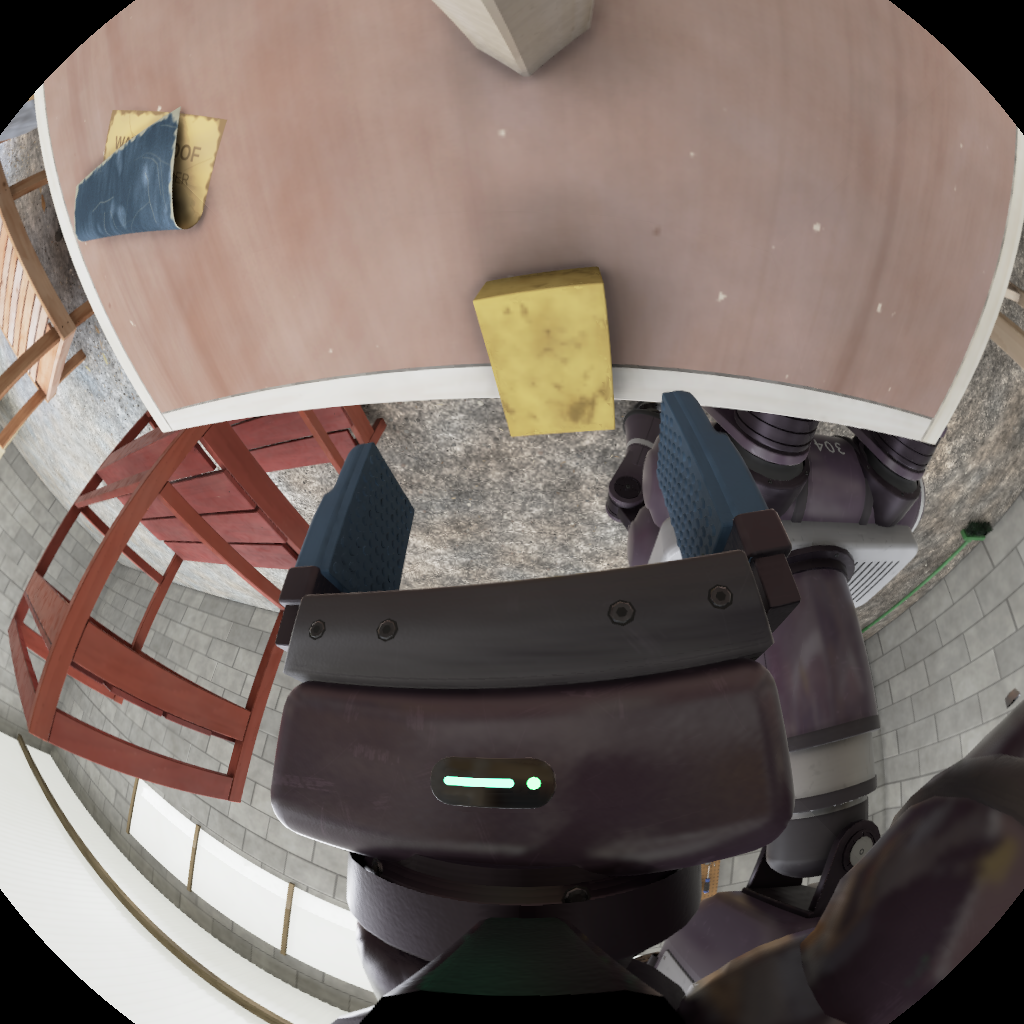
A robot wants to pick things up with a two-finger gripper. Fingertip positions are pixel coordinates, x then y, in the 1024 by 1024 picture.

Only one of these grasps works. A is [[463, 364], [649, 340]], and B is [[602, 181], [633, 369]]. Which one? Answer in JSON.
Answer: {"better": "A", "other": "slips"}

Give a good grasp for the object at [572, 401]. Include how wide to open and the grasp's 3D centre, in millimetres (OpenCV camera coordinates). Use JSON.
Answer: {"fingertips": [[477, 355], [632, 340]], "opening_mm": 73, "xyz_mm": [19, -76, 163]}

